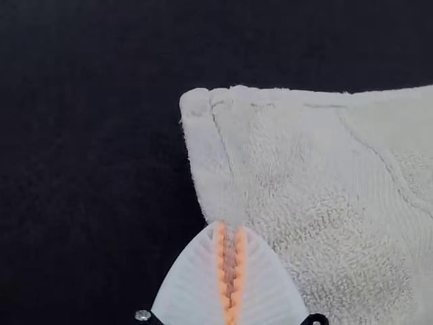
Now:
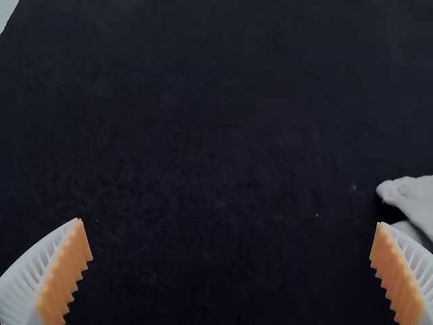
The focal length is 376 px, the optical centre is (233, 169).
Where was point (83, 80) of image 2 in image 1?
out of view
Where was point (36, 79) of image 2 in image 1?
out of view
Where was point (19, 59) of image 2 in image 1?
out of view
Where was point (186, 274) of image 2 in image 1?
out of view
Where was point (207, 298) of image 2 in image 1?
out of view
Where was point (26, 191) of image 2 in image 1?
out of view
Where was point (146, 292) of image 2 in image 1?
out of view
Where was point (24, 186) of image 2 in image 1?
out of view
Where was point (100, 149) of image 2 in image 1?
out of view
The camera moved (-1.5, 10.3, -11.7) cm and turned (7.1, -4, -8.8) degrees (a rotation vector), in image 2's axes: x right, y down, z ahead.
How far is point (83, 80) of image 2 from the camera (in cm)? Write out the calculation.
In image 1: out of view, so can't triangulate
Depth by eye ≈ 26.3 cm
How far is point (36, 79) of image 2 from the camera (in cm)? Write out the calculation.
In image 1: out of view, so can't triangulate
Depth by eye ≈ 25.9 cm
